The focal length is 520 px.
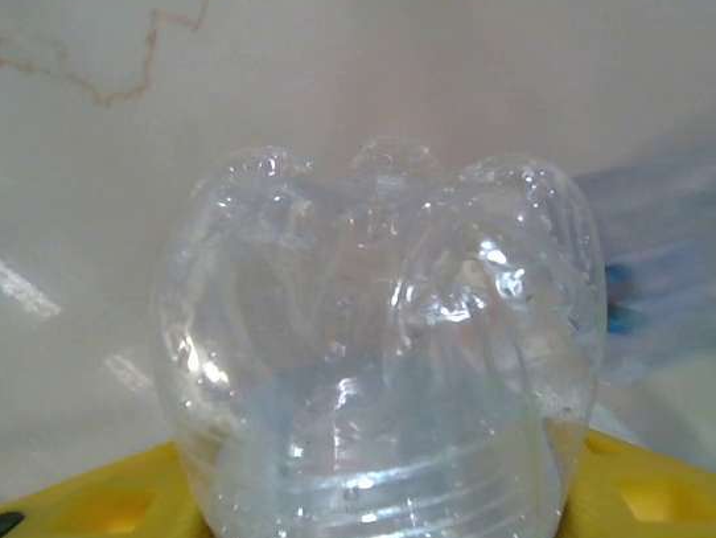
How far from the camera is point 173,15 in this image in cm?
12.6

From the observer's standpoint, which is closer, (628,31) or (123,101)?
(123,101)

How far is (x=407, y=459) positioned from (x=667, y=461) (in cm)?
4.1

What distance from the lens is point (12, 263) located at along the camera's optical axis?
0.425 ft

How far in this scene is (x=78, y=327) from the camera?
136 mm

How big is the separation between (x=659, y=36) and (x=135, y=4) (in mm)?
151

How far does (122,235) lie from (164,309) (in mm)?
22

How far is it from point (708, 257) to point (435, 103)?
0.376ft

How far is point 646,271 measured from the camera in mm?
172

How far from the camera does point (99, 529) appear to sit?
0.222ft

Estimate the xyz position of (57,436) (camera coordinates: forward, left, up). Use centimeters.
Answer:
(14.1, 8.0, -4.5)

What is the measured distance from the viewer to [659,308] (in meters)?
0.18

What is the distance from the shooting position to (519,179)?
0.506 feet

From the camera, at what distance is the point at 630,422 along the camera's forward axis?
185mm

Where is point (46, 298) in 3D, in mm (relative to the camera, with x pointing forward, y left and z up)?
(133, 78, -7)

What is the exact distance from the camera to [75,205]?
0.426ft

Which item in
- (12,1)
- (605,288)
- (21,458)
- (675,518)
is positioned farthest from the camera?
(605,288)

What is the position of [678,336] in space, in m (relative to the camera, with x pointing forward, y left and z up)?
(0.181, -0.115, -0.024)

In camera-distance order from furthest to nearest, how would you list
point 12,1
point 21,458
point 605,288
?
point 605,288 → point 21,458 → point 12,1

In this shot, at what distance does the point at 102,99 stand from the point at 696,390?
218mm

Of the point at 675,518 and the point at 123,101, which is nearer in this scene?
the point at 675,518

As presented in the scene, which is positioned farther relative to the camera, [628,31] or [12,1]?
[628,31]

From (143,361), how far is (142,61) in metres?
0.08
